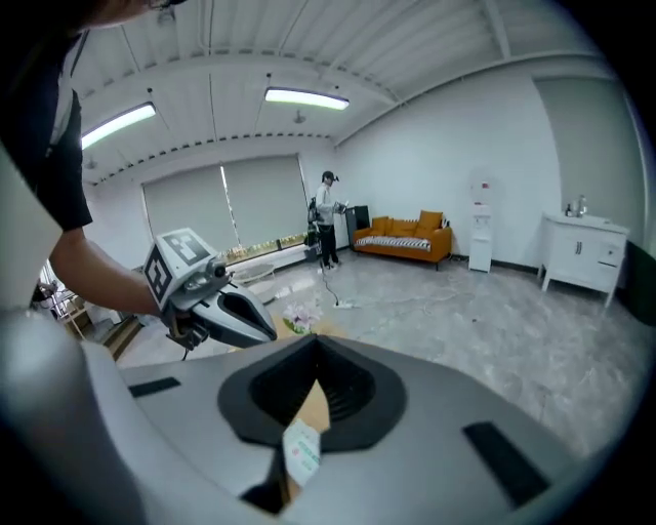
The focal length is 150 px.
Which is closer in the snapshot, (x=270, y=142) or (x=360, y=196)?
(x=270, y=142)

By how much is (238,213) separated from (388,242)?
2965 millimetres

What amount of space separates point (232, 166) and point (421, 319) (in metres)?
3.93

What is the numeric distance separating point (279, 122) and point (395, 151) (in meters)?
2.21

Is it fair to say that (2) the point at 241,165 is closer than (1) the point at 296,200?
Yes

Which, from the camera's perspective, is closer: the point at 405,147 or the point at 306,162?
the point at 405,147

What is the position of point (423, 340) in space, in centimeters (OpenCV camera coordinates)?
(78.4, 61.2, 94.9)

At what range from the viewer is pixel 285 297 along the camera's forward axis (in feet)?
6.95

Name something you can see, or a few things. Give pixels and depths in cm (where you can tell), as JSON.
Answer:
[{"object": "pack", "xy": [303, 450]}, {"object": "orange sofa", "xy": [411, 234], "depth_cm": 243.2}]

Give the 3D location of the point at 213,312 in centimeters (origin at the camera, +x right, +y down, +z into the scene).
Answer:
(-12.8, 6.4, 16.0)

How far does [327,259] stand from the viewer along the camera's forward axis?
298.8 cm

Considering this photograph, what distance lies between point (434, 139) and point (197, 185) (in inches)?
166.89

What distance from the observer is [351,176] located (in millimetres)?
3457

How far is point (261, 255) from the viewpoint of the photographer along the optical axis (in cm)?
332.4

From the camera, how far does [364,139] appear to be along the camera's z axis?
2743 mm

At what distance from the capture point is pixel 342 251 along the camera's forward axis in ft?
12.94

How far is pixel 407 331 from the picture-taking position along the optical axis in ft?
3.56

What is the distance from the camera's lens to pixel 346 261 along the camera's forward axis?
309.3cm
